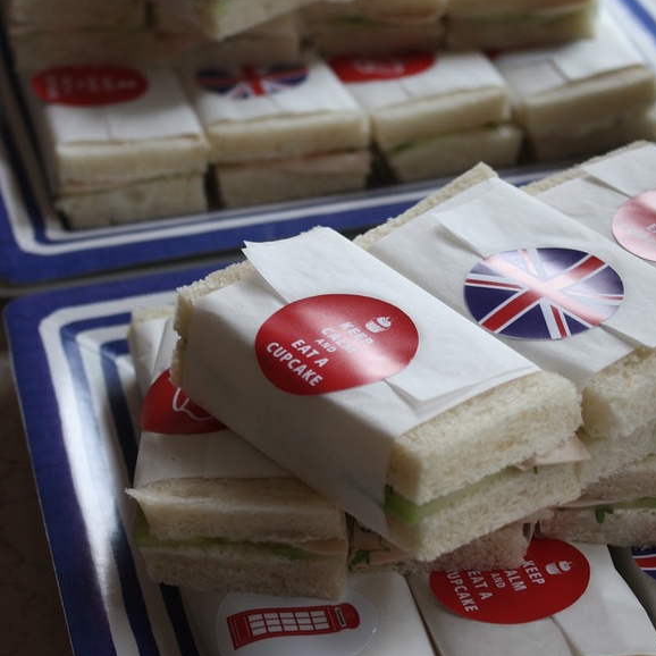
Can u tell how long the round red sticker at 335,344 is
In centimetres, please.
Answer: 3.9
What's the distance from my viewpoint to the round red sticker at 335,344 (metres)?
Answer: 0.532
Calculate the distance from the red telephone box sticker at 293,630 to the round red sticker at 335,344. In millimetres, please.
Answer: 69
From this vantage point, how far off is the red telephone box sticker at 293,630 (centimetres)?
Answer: 53.3
